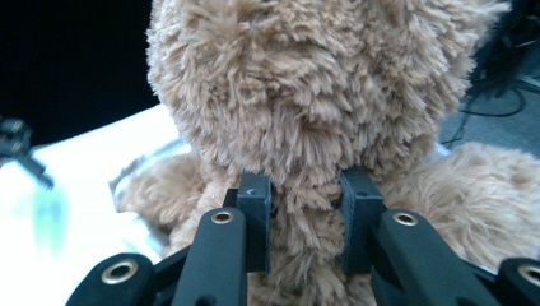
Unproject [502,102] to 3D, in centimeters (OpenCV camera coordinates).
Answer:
(118.8, -25.7, 140.4)

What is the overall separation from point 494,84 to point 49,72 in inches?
73.53

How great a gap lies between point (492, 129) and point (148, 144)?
4.970 feet

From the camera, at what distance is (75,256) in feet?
1.120

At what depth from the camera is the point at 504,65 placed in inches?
50.99

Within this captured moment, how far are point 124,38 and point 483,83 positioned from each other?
5.260 ft

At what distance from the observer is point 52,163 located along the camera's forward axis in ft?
1.445

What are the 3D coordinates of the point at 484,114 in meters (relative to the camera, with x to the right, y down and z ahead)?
(1.065, -0.193, 1.364)

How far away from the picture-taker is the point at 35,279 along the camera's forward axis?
32.7 centimetres

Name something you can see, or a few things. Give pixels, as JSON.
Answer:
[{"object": "fur", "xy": [305, 211]}]

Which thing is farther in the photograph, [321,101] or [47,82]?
[47,82]

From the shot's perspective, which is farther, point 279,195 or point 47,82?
point 47,82

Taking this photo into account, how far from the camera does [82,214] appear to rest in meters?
0.378

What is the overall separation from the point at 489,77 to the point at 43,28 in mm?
1794

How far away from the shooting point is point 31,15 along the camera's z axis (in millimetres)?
721

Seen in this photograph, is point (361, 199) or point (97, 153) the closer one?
point (361, 199)

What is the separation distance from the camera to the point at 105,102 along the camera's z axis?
3.145 feet

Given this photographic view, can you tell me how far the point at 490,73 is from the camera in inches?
52.43
